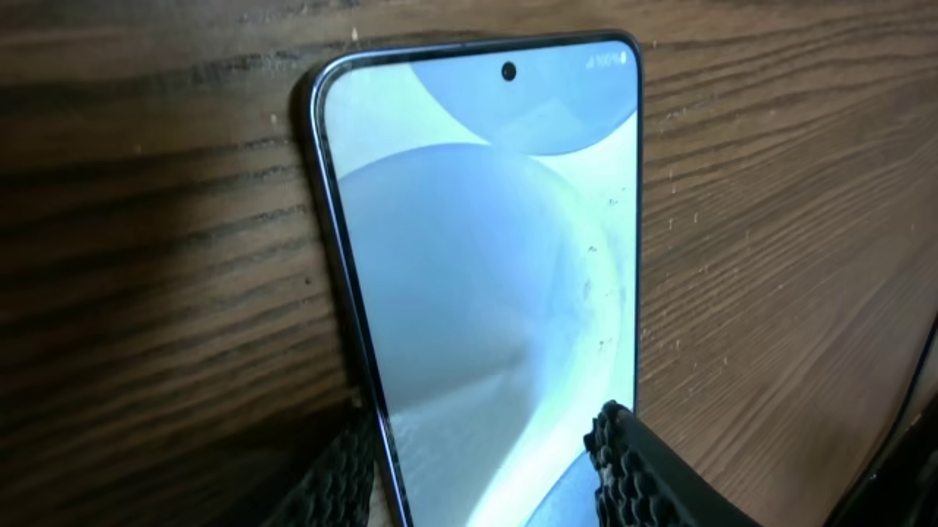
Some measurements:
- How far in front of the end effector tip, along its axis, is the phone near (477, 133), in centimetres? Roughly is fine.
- 2 cm
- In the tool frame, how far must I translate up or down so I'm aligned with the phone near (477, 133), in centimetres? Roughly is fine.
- up 5 cm
